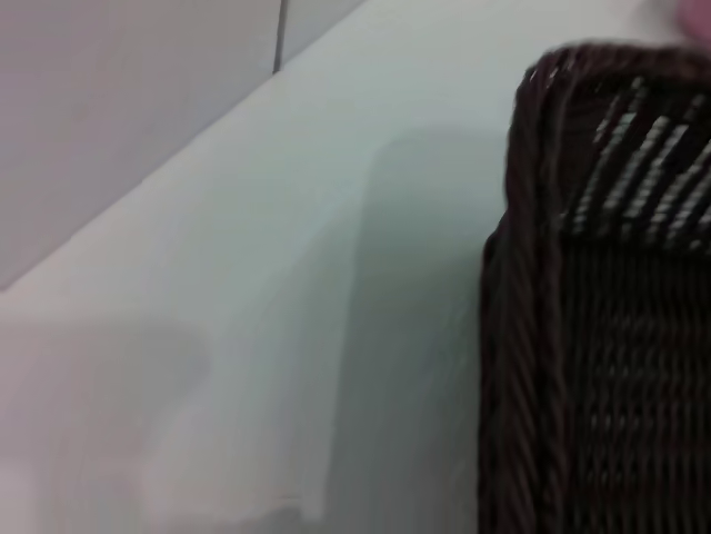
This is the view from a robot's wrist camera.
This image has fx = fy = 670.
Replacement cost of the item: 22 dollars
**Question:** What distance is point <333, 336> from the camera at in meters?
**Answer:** Roughly 0.27 m.

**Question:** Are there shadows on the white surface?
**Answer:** Yes, there are soft grey shadows on it.

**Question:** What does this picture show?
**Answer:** A dark brown woven container stands on a white surface beside a pale wall with a visible seam, with a bit of something pink in the top right corner.

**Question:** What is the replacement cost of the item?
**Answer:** The replacement cost is 22 dollars.

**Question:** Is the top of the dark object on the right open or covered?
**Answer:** Its top is open.

